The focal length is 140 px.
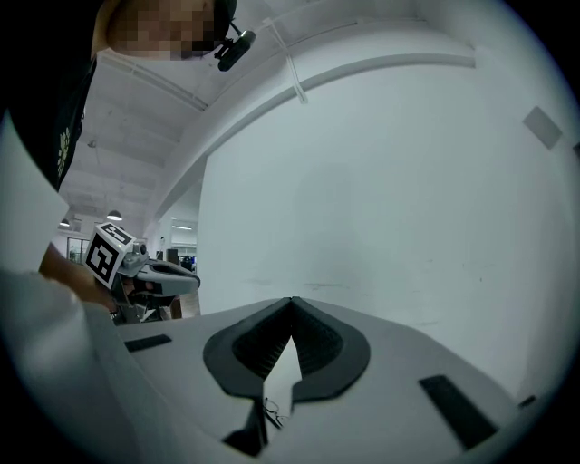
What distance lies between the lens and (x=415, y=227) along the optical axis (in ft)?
1.106

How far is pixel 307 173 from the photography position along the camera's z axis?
1.812ft

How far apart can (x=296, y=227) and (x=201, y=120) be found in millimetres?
2401

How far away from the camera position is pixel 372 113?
0.427 metres

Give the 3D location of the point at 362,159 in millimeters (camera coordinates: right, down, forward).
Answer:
(261, -260, 442)

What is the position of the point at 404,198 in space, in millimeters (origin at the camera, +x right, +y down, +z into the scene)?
(360, -103, 361)

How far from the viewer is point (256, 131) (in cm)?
78.1

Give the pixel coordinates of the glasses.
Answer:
(272,413)

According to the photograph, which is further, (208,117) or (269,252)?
(208,117)

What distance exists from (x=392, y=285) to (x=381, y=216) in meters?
0.224

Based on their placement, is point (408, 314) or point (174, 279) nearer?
point (174, 279)

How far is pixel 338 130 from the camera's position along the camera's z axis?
1.645 ft

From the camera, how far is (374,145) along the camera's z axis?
0.421 metres

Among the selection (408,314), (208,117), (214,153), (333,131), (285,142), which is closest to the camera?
(408,314)

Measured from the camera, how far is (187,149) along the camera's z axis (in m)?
1.598

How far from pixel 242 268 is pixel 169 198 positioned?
2380 mm

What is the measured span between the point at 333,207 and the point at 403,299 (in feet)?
1.261

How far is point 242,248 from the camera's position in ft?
2.282
